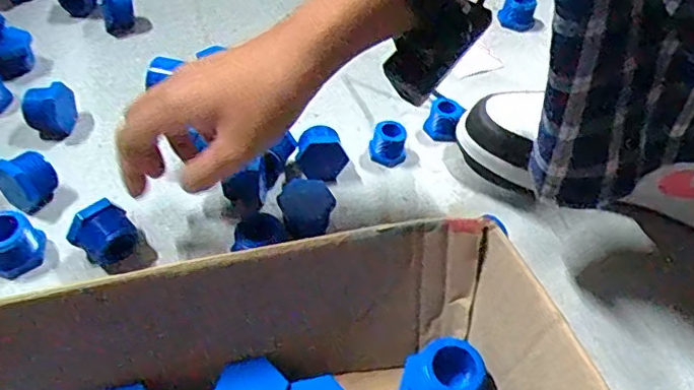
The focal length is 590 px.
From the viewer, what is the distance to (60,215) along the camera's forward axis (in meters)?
0.411

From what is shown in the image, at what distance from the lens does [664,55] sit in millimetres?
304

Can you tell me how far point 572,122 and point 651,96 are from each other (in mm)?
60

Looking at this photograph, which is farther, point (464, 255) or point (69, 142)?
point (69, 142)

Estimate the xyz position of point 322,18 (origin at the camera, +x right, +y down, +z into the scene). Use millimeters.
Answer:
(-13, -94, 319)

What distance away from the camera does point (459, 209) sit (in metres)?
0.445

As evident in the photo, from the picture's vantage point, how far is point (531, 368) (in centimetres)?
27.8

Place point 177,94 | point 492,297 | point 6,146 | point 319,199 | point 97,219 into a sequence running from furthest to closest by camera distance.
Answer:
point 6,146 → point 319,199 → point 97,219 → point 177,94 → point 492,297

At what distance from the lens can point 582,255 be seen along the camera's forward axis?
42.7 cm

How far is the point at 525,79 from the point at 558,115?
1.019 ft

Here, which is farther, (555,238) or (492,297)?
(555,238)

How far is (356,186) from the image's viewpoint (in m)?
0.450

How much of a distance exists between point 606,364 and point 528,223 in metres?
0.111

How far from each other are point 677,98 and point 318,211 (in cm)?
23.0

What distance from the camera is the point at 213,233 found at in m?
0.410

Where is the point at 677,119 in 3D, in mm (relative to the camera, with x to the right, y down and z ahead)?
(192, -44, 345)

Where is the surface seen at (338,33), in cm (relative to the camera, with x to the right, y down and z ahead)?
(-0.5, -8.7, 31.8)

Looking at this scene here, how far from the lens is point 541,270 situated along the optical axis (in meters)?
0.414

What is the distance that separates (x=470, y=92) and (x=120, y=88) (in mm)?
322

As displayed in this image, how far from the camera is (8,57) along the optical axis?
19.38 inches

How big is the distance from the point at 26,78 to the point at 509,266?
423 mm

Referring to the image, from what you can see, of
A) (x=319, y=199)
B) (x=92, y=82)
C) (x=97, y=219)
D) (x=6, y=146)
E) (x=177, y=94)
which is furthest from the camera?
(x=92, y=82)

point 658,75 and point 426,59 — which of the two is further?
point 426,59
